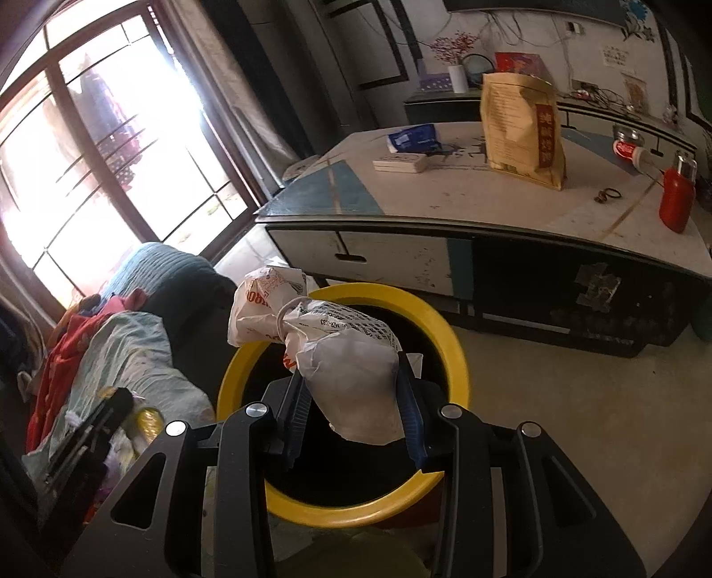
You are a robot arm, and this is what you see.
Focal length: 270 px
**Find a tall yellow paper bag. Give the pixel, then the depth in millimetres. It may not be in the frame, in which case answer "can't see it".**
(521, 129), 400 millimeters

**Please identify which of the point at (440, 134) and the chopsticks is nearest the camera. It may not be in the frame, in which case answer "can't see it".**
can't see it

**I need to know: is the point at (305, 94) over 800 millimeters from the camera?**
Yes.

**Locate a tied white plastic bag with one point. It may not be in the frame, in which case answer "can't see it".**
(343, 356)

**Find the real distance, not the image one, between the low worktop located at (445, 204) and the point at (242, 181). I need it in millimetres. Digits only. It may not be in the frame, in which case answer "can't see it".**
1771

